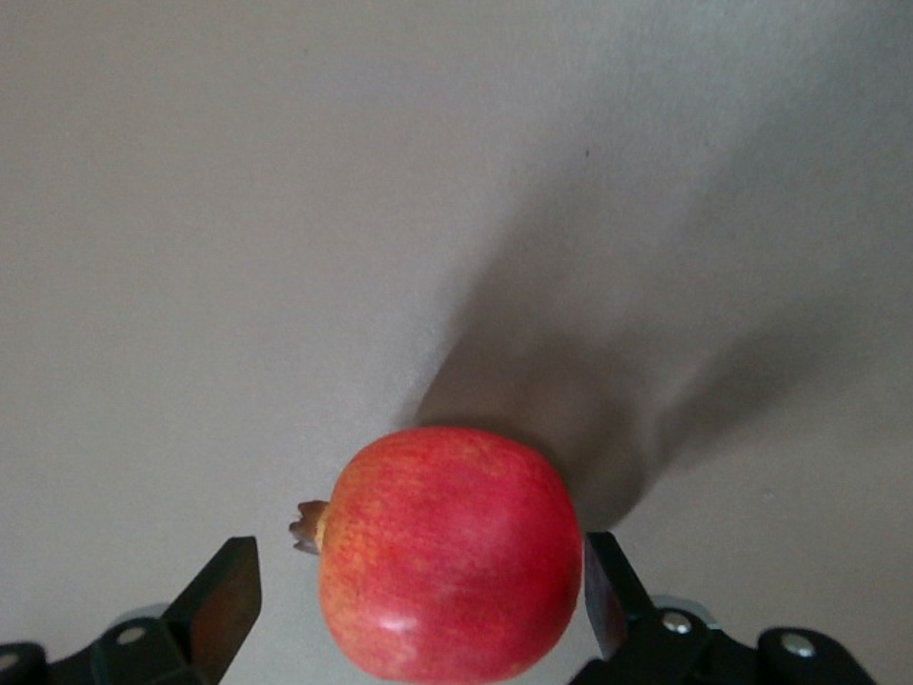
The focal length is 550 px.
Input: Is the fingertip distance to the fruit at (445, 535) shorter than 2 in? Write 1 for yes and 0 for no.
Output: 1
